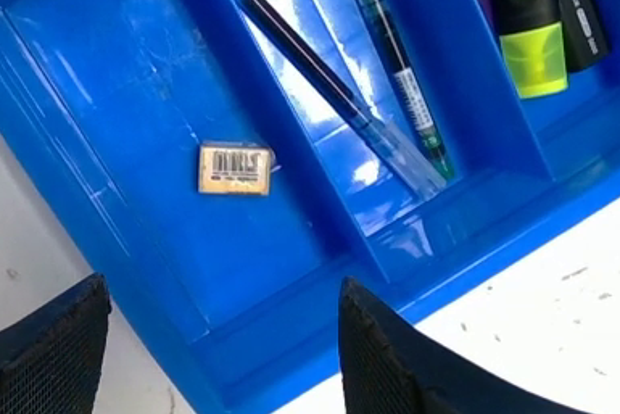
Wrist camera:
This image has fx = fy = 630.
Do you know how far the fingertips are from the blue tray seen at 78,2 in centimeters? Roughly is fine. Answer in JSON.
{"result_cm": 19}
